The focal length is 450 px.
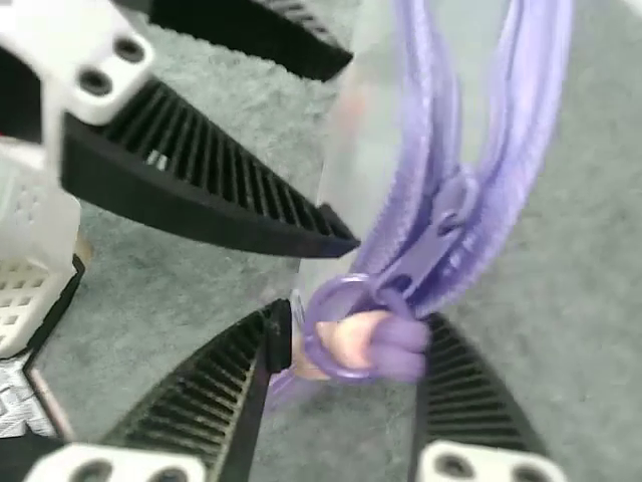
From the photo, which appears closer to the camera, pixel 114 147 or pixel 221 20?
pixel 114 147

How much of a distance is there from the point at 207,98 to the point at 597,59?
33.9 cm

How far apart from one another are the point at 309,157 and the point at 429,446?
259 millimetres

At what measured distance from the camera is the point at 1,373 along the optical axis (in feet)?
0.766

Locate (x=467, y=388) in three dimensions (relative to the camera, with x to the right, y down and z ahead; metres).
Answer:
(0.029, 0.031, 0.096)

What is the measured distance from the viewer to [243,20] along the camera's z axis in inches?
4.84

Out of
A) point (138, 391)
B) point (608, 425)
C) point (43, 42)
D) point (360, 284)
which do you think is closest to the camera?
point (43, 42)

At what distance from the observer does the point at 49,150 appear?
0.091 metres

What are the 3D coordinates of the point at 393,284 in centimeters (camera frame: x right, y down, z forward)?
(1.6, 1.1, 11.5)

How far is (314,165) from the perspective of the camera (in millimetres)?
317

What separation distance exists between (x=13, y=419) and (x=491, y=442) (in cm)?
24.3

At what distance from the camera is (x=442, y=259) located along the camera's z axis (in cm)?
11.0

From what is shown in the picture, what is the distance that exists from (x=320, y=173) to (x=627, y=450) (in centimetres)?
25.8

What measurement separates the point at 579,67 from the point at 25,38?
1.418 feet

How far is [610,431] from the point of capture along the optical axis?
0.896ft

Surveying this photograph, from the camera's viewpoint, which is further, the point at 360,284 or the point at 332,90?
the point at 332,90

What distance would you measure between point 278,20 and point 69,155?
67mm

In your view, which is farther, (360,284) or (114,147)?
(360,284)

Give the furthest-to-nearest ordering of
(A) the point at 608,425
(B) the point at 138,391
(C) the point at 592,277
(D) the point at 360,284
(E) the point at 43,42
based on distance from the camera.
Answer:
(C) the point at 592,277 → (A) the point at 608,425 → (B) the point at 138,391 → (D) the point at 360,284 → (E) the point at 43,42

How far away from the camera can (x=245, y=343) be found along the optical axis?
11.3cm

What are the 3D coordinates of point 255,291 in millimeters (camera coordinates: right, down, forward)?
(-46, 30, 275)

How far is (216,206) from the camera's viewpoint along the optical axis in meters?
0.094

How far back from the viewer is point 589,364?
0.946ft
